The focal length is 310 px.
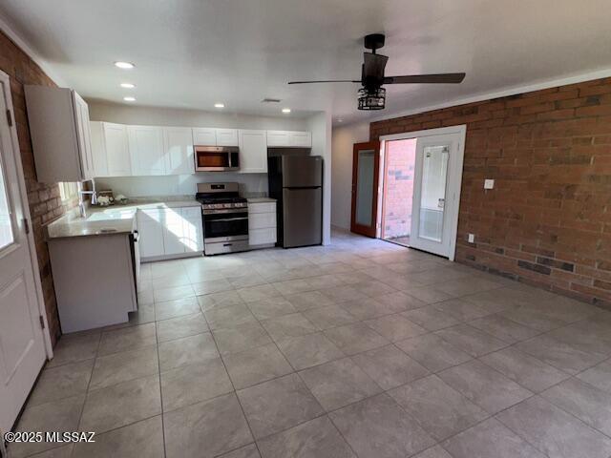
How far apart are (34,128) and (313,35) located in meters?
2.31

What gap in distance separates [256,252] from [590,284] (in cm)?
440

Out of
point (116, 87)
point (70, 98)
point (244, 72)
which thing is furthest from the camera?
point (116, 87)

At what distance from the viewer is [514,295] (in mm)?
3580

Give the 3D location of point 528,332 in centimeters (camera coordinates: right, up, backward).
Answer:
(198, -92, -277)

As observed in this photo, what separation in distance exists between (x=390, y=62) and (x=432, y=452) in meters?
3.00

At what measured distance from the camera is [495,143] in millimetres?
4070

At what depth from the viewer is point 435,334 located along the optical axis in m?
2.74

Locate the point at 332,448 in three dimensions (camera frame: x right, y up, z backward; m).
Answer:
(0.14, -1.15, -1.63)

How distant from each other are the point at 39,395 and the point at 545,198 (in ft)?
16.3

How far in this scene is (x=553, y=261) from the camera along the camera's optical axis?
3.60m

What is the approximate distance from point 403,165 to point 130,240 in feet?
16.7

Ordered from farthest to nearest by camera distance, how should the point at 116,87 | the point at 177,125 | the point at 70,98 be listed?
the point at 177,125
the point at 116,87
the point at 70,98

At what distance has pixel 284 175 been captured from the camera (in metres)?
5.29

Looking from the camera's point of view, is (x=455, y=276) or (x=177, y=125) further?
(x=177, y=125)

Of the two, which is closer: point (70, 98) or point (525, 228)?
point (70, 98)

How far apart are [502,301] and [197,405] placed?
3.20 metres

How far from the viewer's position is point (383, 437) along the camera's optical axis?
1701 millimetres

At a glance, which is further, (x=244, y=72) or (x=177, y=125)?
(x=177, y=125)

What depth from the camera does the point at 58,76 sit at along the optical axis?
130 inches

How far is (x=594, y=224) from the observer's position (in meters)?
3.24

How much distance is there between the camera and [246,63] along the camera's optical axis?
9.55ft

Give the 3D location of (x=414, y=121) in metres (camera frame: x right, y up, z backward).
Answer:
(1.84, 1.80, -5.24)
